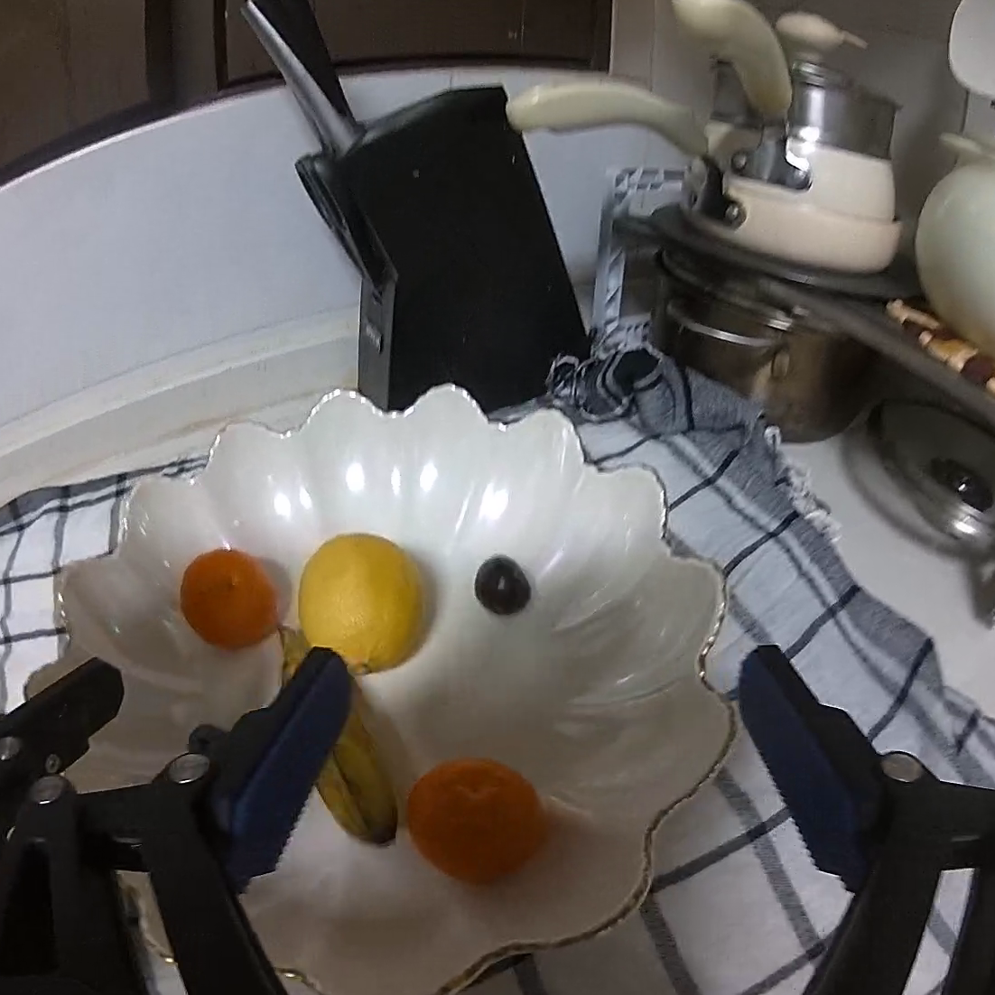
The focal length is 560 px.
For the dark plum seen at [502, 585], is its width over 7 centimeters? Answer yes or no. No.
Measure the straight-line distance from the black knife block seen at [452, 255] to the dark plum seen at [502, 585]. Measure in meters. 0.20
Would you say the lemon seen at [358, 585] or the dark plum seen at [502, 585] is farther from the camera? dark plum
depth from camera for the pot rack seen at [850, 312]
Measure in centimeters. 28
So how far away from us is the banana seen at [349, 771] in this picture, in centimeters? 17
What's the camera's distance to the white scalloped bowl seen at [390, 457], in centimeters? 30
